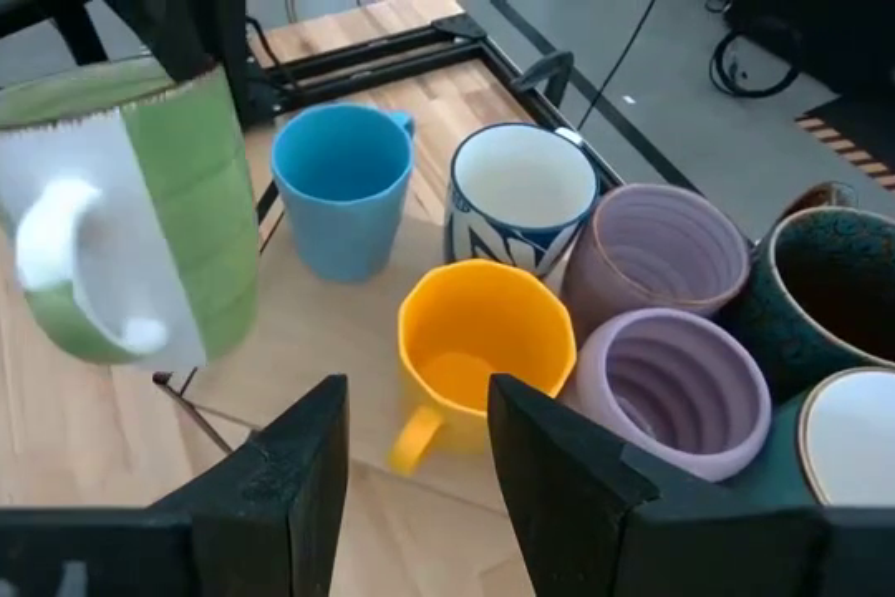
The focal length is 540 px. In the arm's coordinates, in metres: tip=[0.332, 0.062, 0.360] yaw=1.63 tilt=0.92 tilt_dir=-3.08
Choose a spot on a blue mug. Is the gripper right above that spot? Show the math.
Blue mug: pixel (342, 151)
Spot straight below the gripper: (392, 577)
Error right in the picture ≈ -0.034 m
Error up in the picture ≈ 0.246 m
Picture right, in the arm's axes = (cos(yaw), sin(yaw)) = (cos(1.63), sin(1.63)) = (-0.059, 0.998)
Picture up, in the arm's axes = (-sin(yaw), cos(yaw)) = (-0.998, -0.059)
Move = error right × picture right + error up × picture up = -0.034 × (-0.059, 0.998) + 0.246 × (-0.998, -0.059) = (-0.244, -0.048) m
New position = tip + move = (0.332, 0.062) + (-0.244, -0.048) = (0.088, 0.014) m
Distance to move = √((-0.244)² + (-0.048)²) = 0.249 m
Lined up (within 0.02 m)? 0.249 ≥ 0.02, so no
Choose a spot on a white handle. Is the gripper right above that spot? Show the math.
White handle: pixel (118, 342)
Spot straight below the gripper: (392, 577)
Error right in the picture ≈ -0.088 m
Error up in the picture ≈ 0.033 m
Picture right, in the arm's axes = (cos(yaw), sin(yaw)) = (cos(1.63), sin(1.63)) = (-0.059, 0.998)
Picture up, in the arm's axes = (-sin(yaw), cos(yaw)) = (-0.998, -0.059)
Move = error right × picture right + error up × picture up = -0.088 × (-0.059, 0.998) + 0.033 × (-0.998, -0.059) = (-0.028, -0.090) m
New position = tip + move = (0.332, 0.062) + (-0.028, -0.090) = (0.304, -0.028) m
Distance to move = √((-0.028)² + (-0.090)²) = 0.094 m
Lined up (within 0.02 m)? 0.094 ≥ 0.02, so no
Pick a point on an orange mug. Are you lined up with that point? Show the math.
Orange mug: pixel (483, 322)
Spot straight below the gripper: (392, 577)
Error right in the picture ≈ 0.053 m
Error up in the picture ≈ 0.119 m
Picture right, in the arm's axes = (cos(yaw), sin(yaw)) = (cos(1.63), sin(1.63)) = (-0.059, 0.998)
Picture up, in the arm's axes = (-sin(yaw), cos(yaw)) = (-0.998, -0.059)
Move = error right × picture right + error up × picture up = 0.053 × (-0.059, 0.998) + 0.119 × (-0.998, -0.059) = (-0.122, 0.046) m
New position = tip + move = (0.332, 0.062) + (-0.122, 0.046) = (0.210, 0.108) m
Distance to move = √((-0.122)² + 0.046²) = 0.130 m
Lined up (within 0.02 m)? 0.130 ≥ 0.02, so no
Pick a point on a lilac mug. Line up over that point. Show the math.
Lilac mug: pixel (670, 388)
Spot straight below the gripper: (392, 577)
Error right in the picture ≈ 0.147 m
Error up in the picture ≈ 0.071 m
Picture right, in the arm's axes = (cos(yaw), sin(yaw)) = (cos(1.63), sin(1.63)) = (-0.059, 0.998)
Picture up, in the arm's axes = (-sin(yaw), cos(yaw)) = (-0.998, -0.059)
Move = error right × picture right + error up × picture up = 0.147 × (-0.059, 0.998) + 0.071 × (-0.998, -0.059) = (-0.080, 0.143) m
New position = tip + move = (0.332, 0.062) + (-0.080, 0.143) = (0.252, 0.205) m
Distance to move = √((-0.080)² + 0.143²) = 0.164 m
Lined up to begin with (within 0.02 m)? 0.164 ≥ 0.02, so no
